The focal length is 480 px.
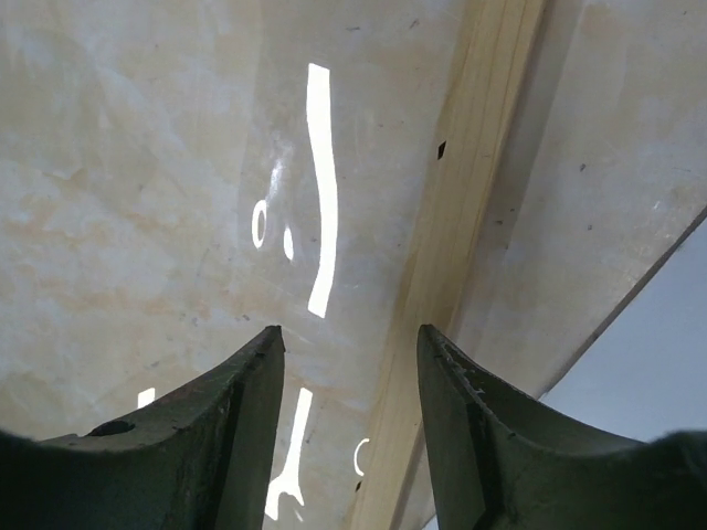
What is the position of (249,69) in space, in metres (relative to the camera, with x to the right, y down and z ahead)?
(-0.036, -0.068, 0.167)

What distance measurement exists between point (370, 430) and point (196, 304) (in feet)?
0.301

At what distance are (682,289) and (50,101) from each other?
9.78 inches

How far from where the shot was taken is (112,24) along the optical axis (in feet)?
0.600

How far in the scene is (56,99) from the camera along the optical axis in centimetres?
20.4

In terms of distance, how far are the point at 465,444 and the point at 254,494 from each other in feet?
0.164

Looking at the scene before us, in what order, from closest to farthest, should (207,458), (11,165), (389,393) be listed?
(207,458), (389,393), (11,165)

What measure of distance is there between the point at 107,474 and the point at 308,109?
5.47 inches

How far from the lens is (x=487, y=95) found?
0.449ft

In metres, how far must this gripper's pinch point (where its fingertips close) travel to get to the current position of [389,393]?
0.040

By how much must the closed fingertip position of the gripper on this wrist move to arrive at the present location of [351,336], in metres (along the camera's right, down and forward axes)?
(0.000, 0.006, 0.035)

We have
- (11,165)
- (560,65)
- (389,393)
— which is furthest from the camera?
(11,165)

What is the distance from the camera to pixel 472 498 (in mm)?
77

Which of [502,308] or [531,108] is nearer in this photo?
[531,108]

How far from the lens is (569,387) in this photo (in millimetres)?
156

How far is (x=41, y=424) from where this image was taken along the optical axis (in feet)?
0.932

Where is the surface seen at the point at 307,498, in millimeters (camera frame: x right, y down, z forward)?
(-21, 107, 218)

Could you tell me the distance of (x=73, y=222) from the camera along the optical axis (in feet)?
0.730

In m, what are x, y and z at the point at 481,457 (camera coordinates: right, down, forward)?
(0.019, 0.029, 0.072)

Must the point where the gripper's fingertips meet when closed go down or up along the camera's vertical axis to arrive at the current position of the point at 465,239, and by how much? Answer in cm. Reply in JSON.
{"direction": "up", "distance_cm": 3.0}

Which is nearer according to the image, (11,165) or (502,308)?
(502,308)

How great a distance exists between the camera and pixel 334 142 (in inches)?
6.42

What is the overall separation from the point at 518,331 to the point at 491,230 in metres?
0.036

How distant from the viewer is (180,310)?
0.213 meters

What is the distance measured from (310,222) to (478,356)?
3.02 inches

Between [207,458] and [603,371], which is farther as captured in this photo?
[603,371]

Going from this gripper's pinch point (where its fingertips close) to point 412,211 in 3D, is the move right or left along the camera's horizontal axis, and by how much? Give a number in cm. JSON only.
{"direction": "right", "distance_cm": 2.1}
